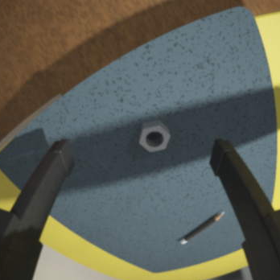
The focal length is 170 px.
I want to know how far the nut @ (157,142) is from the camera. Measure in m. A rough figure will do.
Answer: approximately 0.16 m
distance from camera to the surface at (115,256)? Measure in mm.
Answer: approximately 348 mm
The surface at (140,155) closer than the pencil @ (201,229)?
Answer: yes
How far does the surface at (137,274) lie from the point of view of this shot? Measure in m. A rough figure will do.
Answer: approximately 0.46 m
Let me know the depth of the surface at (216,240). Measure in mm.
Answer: approximately 313 mm
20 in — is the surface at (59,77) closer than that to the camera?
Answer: no
